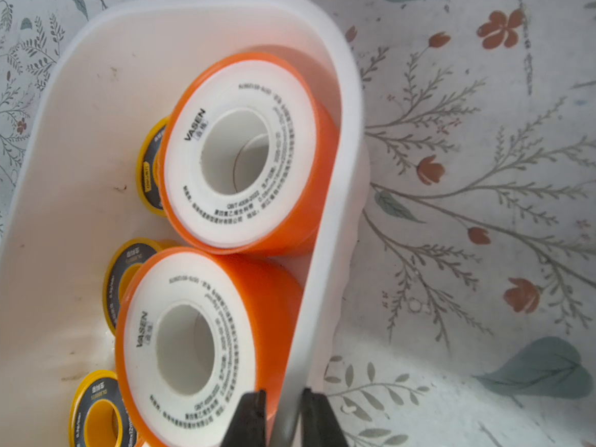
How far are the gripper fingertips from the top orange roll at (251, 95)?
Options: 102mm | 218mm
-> 102mm
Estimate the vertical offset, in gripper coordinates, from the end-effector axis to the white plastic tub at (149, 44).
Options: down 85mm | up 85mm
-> up 85mm
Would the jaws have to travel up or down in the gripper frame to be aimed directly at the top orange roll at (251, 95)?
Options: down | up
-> up
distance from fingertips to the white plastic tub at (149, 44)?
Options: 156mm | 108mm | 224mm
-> 156mm
